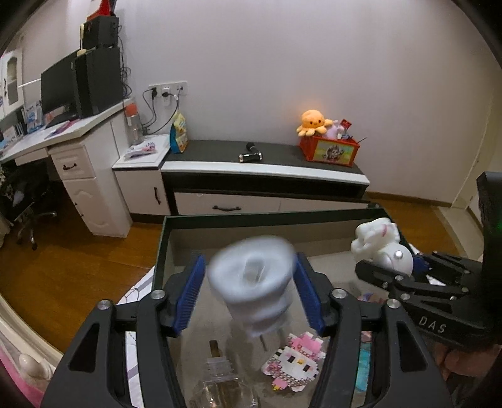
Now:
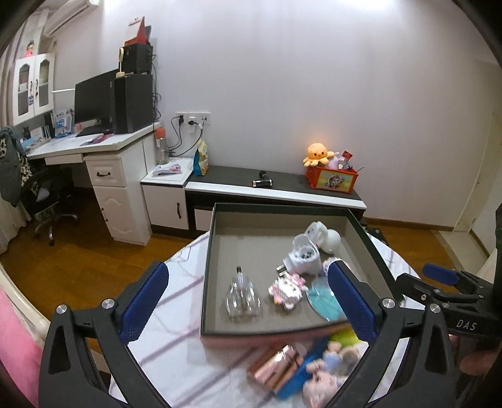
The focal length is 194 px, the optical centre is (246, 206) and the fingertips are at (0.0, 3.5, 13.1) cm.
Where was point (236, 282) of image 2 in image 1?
[210, 376]
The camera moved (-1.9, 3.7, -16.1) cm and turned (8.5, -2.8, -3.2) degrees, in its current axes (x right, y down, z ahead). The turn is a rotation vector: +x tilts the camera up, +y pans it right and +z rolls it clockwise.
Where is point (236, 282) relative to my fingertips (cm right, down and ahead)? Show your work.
Same point in image 1: (210, 376)
Lens distortion: too large to triangulate
Depth ≈ 24.7 cm
Right of the camera ≈ -1.4 cm
Down from the camera ≈ 10.3 cm
From the fingertips = (right, down, depth) − fingertips = (-1.4, 10.3, 24.7) − (0.0, 3.5, 13.1) = (-1.4, 6.8, 11.6) cm
Would the fingertips close on that exact spot? no
